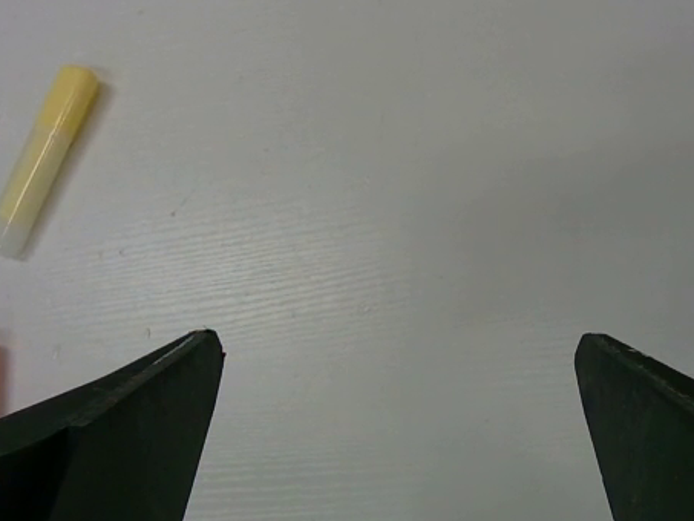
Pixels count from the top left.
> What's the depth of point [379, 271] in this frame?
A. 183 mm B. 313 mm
B. 313 mm
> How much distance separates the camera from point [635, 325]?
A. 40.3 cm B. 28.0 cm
B. 28.0 cm
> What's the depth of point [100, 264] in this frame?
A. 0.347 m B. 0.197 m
A. 0.347 m
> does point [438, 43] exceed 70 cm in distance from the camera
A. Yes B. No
B. No
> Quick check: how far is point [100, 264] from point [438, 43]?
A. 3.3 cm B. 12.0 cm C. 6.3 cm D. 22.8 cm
D. 22.8 cm
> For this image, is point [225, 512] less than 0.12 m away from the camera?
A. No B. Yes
A. No
